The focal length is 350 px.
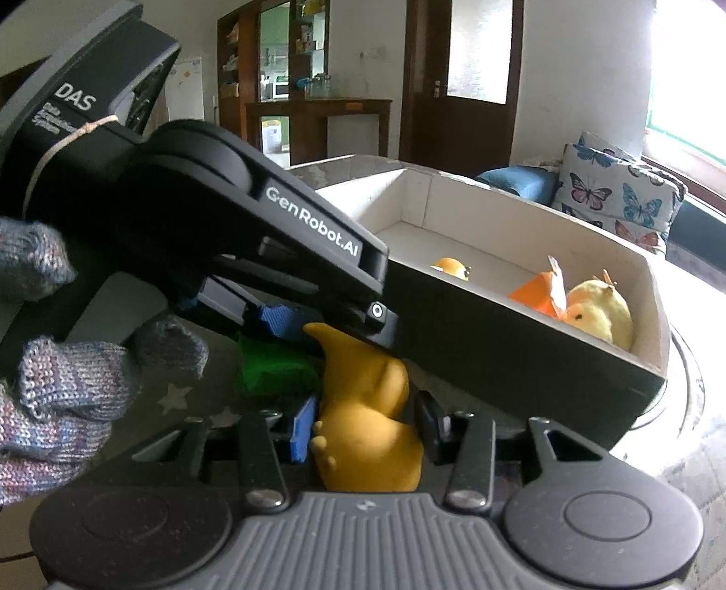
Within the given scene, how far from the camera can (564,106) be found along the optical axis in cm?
148.3

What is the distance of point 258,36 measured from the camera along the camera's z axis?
10.926ft

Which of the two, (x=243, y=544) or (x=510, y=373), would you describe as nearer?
(x=243, y=544)

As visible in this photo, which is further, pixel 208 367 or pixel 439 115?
pixel 439 115

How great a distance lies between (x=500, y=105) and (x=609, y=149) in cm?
91.6

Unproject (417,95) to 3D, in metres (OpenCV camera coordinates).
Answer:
(0.397, -1.496, 2.250)

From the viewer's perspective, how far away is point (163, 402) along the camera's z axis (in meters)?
0.184

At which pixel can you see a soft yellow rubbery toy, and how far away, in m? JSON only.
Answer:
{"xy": [366, 420], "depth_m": 0.118}

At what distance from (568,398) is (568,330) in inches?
1.57

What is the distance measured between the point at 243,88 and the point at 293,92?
1.201m

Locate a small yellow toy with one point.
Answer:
(452, 268)

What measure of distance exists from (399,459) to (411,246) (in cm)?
27.4

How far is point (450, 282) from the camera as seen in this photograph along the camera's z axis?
0.565ft

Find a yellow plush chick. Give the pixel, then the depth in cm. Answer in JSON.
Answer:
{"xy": [598, 314], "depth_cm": 18.8}

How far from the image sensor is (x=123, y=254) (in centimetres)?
9.8

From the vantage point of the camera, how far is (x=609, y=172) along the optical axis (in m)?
1.207

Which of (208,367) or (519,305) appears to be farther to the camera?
(208,367)

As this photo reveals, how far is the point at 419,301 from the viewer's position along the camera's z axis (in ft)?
0.621

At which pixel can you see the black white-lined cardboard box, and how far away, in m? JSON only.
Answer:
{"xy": [482, 328], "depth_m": 0.170}

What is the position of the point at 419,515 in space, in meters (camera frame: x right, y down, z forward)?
(0.010, 0.038, 0.050)

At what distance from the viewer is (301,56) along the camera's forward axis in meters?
2.868
